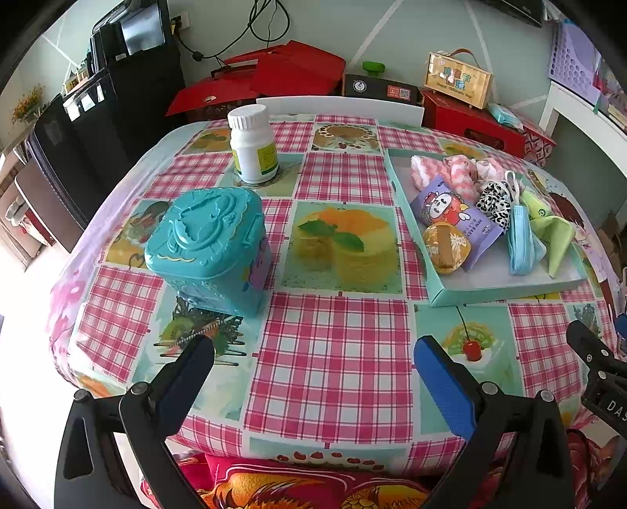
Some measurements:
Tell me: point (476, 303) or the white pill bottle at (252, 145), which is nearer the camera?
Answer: Point (476, 303).
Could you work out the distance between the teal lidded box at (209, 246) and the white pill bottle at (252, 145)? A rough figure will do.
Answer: ~18 cm.
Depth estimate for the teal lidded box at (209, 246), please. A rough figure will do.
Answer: ~14 cm.
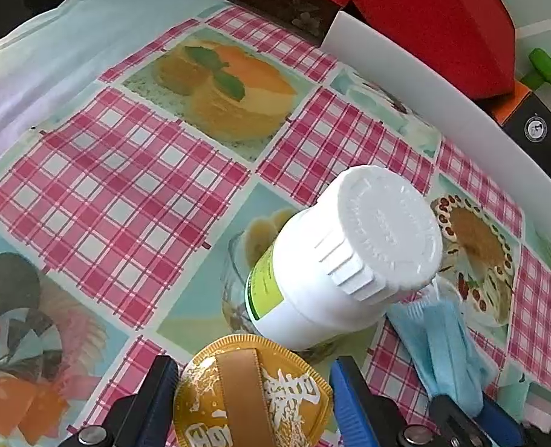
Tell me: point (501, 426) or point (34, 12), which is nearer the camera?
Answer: Point (501, 426).
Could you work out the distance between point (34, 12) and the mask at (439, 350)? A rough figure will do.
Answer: ~77 cm.
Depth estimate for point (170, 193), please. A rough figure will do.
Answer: ~21 cm.
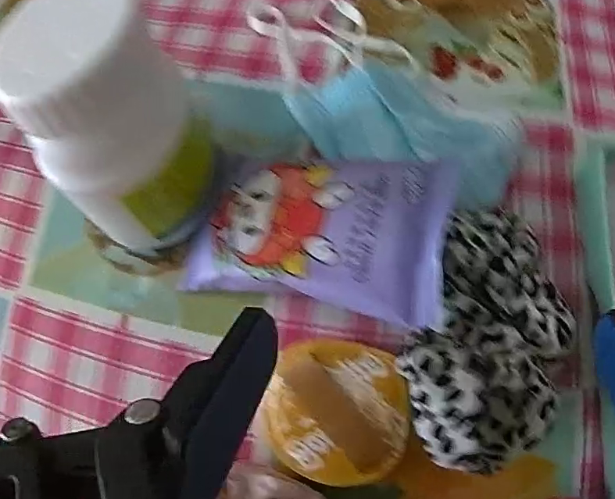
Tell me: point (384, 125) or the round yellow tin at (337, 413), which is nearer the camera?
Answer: The round yellow tin at (337, 413).
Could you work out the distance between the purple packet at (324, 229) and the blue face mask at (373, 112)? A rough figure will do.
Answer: ~5 cm.
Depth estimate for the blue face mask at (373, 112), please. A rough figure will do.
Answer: ~18 cm.
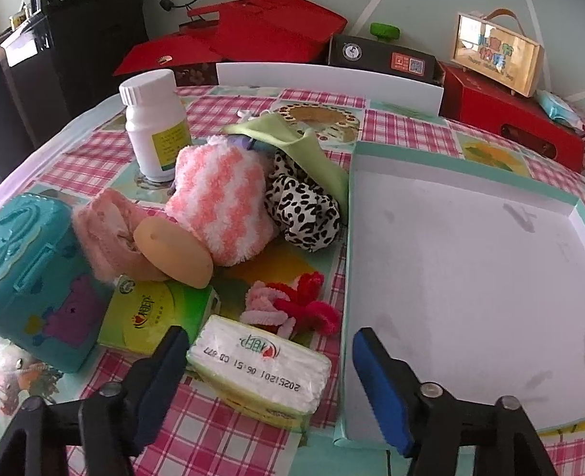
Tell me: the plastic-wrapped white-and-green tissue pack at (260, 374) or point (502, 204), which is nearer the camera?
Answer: The plastic-wrapped white-and-green tissue pack at (260, 374).
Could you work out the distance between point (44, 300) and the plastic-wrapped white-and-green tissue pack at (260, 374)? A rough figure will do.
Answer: ~11 cm.
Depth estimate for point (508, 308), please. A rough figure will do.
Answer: ~16 cm.
